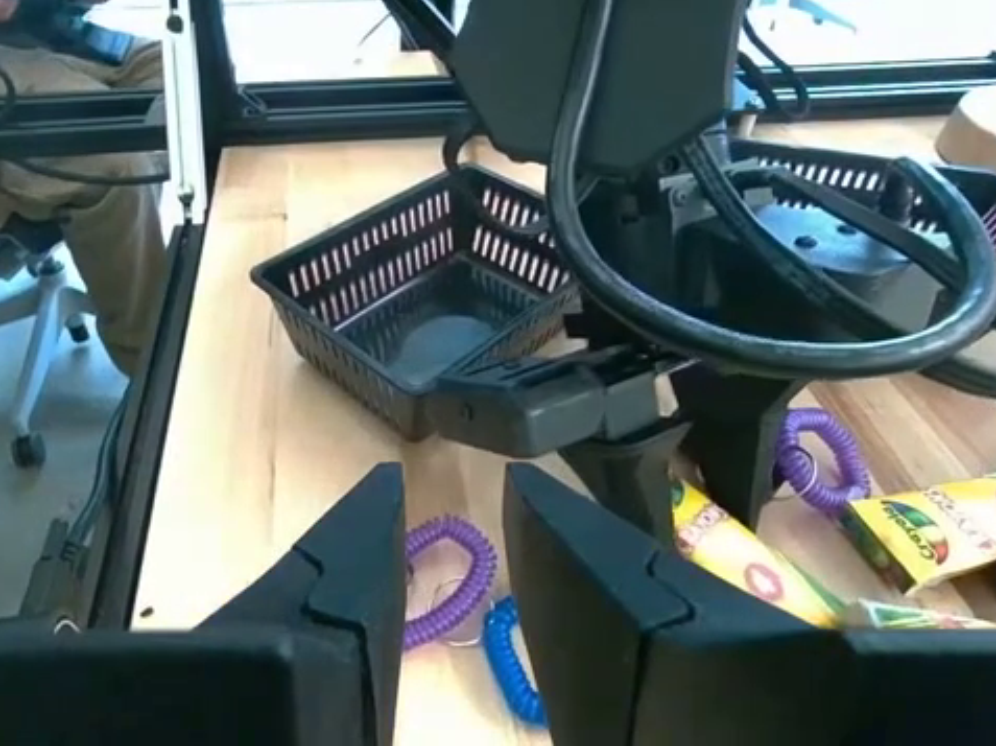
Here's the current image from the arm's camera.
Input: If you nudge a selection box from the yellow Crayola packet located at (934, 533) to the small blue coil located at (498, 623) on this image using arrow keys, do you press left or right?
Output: left
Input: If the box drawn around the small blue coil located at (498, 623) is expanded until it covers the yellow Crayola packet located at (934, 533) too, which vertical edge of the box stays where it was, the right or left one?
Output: left
